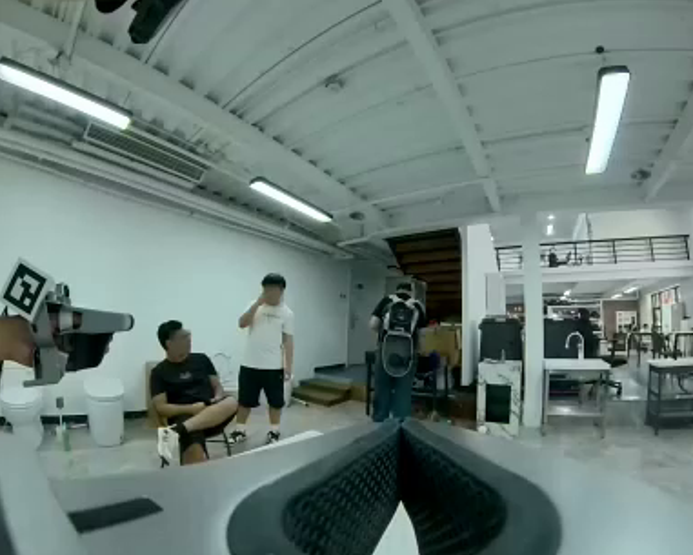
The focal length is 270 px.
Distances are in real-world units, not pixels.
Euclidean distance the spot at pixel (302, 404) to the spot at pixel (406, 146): 3.69 m
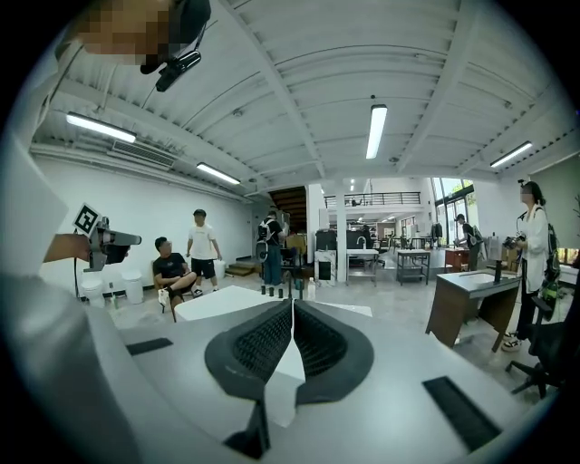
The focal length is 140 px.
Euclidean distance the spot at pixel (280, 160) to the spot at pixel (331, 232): 2.24 m
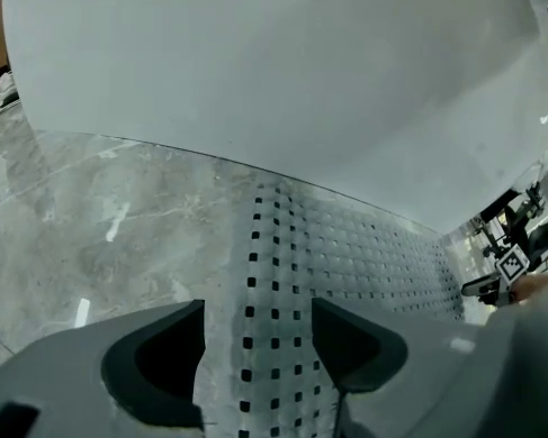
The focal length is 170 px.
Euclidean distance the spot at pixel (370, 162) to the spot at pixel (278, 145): 0.17 m
